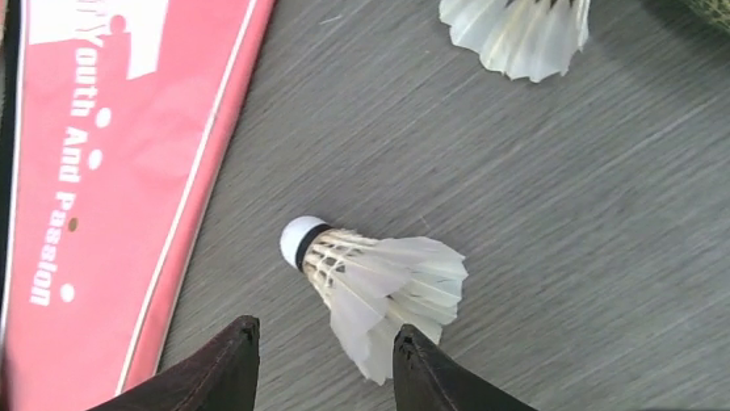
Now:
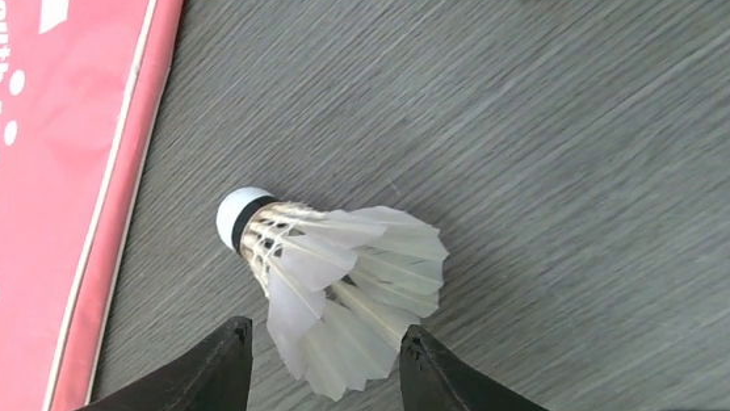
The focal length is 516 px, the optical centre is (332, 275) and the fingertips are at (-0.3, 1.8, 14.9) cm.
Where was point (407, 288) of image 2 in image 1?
[433, 301]
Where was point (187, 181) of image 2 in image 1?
[248, 208]
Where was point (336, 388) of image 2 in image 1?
[382, 376]
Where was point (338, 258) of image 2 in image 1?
[396, 274]
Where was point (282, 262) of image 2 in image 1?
[346, 277]
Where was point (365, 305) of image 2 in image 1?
[398, 313]
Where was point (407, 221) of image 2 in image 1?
[442, 248]
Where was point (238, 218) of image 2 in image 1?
[302, 241]
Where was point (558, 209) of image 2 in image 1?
[551, 244]
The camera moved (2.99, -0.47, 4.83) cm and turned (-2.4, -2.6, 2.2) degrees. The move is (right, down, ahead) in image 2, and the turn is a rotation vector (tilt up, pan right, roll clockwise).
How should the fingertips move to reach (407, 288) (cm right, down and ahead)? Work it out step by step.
In image 1: (433, 301)
Lens distortion: small
Without the rotation = (433, 301) rotated by (2.4, 2.6, -2.2) degrees = (458, 275)
Shift in x = 458 − 407 = 51 px
Pixels from centre = 458 − 332 = 126 px
Depth = (focal length × move right − pixels from centre × move ahead) / shift = (516 × 2.99 − 126 × 4.83) / 51 = (1542.84 − 608.58) / 51 = 934.26 / 51 = 18.3 cm
Right of the camera = (x − centre x) × depth / focal length = (407 − 332) × 18.3 / 516 = 2.7 cm
Down from the camera = (y − centre y) × depth / focal length = (288 − 275) × 18.3 / 516 = 0.5 cm
From the fingertips = (right, down, depth) − fingertips = (2.7, 0.5, 18.3) − (-0.3, 1.8, 14.9) = (3.0, -1.3, 3.4) cm
Between the fingers? no
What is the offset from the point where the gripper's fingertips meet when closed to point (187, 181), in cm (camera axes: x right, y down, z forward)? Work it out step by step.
In image 1: (248, 208)
Lens distortion: small
Without the rotation = (248, 208) rotated by (2.4, 2.6, -2.2) degrees = (269, 189)
Shift in x = 269 − 187 = 82 px
Pixels from centre = 269 − 332 = -63 px
Depth = (focal length × move right − pixels from centre × move ahead) / shift = (516 × 2.99 − (-63) × 4.83) / 82 = (1542.84 − (-304.29)) / 82 = 1847.13 / 82 = 22.5 cm
Right of the camera = (x − centre x) × depth / focal length = (187 − 332) × 22.5 / 516 = -6.3 cm
Down from the camera = (y − centre y) × depth / focal length = (181 − 275) × 22.5 / 516 = -4.1 cm
From the fingertips = (right, down, depth) − fingertips = (-6.3, -4.1, 22.5) − (-0.3, 1.8, 14.9) = (-6.0, -5.9, 7.6) cm
Between the fingers? no
